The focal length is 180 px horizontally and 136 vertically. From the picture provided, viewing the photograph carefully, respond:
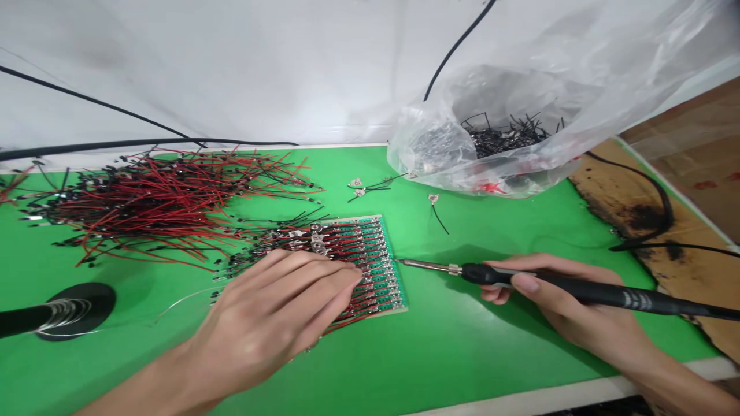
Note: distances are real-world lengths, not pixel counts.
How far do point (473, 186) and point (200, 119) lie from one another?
0.356 meters

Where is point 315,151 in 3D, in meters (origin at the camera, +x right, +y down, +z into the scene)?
(-0.073, -0.106, 0.258)

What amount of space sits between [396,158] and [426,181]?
0.174ft

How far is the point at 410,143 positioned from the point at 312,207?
0.488 feet

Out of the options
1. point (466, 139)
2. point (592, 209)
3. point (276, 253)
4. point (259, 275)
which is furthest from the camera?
point (592, 209)

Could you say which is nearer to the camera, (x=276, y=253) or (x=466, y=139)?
(x=276, y=253)

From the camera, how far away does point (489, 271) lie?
154 millimetres

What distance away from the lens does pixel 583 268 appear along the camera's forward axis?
0.150m

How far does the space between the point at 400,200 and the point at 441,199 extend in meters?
0.055

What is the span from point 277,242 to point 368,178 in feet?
0.487

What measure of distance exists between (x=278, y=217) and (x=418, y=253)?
6.73 inches

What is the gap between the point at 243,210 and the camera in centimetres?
21.7

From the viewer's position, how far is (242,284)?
0.122 m

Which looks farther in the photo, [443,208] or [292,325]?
[443,208]

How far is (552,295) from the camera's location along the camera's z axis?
0.128 m

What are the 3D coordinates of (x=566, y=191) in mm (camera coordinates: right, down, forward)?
(279, -32, 258)

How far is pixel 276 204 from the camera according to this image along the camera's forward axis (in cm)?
22.1

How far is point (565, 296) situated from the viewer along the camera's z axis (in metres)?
0.127

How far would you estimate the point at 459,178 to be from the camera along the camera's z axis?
0.210 m

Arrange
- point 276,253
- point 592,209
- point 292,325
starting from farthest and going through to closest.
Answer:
1. point 592,209
2. point 276,253
3. point 292,325

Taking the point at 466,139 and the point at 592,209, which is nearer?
the point at 466,139

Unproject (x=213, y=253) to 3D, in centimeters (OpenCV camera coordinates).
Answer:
(-16.2, 6.2, 19.4)

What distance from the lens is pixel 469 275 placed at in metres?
0.161
